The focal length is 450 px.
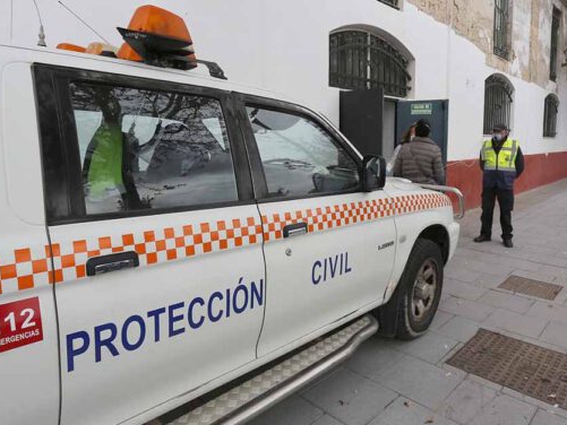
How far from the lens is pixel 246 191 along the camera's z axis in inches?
84.0

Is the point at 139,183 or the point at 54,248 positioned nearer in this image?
the point at 54,248

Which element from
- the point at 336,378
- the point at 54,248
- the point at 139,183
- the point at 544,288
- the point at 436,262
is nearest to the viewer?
the point at 54,248

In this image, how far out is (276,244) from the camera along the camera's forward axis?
85.1 inches

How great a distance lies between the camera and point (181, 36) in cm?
195

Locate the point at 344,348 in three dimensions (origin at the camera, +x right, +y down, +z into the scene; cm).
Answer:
(37, 82, 267)

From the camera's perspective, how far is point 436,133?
21.8 ft

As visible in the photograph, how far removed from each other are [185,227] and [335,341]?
1.37 meters

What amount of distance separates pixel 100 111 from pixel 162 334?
887mm

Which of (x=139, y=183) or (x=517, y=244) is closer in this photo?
(x=139, y=183)

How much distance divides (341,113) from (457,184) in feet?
12.9

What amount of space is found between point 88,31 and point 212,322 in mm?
2803

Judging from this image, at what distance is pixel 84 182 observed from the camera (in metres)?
1.64

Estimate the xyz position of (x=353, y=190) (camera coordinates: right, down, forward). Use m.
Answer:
(0.43, -0.14, 2.73)

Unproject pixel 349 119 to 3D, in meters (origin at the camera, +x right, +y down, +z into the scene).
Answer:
(0.87, -1.23, 5.86)

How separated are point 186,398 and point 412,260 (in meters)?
1.99

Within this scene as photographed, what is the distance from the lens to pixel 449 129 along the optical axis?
8.43 m

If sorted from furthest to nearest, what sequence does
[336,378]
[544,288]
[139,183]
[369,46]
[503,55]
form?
[503,55]
[369,46]
[544,288]
[336,378]
[139,183]

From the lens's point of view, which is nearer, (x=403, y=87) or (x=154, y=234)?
(x=154, y=234)

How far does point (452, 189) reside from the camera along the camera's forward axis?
418 cm

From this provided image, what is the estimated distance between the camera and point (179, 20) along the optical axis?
6.41ft

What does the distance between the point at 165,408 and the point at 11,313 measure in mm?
729

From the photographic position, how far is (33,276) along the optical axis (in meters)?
1.42
